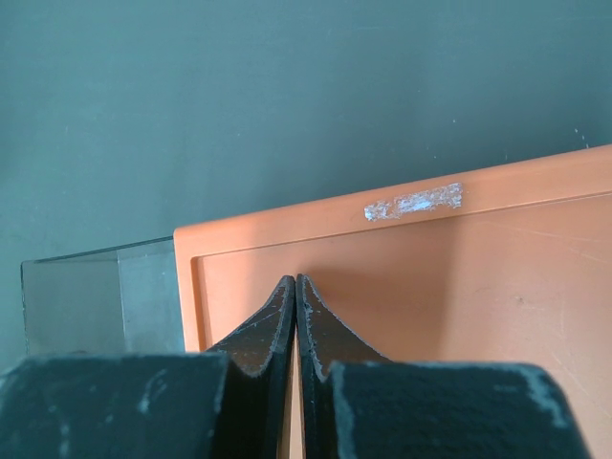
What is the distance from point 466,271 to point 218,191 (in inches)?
9.72

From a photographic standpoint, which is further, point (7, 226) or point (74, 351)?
point (7, 226)

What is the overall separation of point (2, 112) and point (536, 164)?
54.1 cm

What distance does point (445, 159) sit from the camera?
27.1cm

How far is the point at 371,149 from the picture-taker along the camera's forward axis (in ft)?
0.949

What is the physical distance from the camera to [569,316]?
120 millimetres

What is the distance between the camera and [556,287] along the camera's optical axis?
121 mm

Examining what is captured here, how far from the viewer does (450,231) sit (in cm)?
13.2

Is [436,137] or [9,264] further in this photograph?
[9,264]

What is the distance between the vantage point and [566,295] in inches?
4.73

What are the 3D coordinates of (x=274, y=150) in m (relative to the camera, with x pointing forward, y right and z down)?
(0.316, -0.026, -0.069)

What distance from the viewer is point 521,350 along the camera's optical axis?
12.5cm

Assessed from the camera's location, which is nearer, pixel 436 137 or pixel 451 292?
pixel 451 292

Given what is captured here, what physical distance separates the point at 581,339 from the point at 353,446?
0.406 feet

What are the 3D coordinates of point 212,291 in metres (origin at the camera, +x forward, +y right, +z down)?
(0.165, -0.041, 0.026)

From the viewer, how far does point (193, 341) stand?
0.539ft

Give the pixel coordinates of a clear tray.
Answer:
[97, 297]

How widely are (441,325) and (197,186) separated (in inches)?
10.39
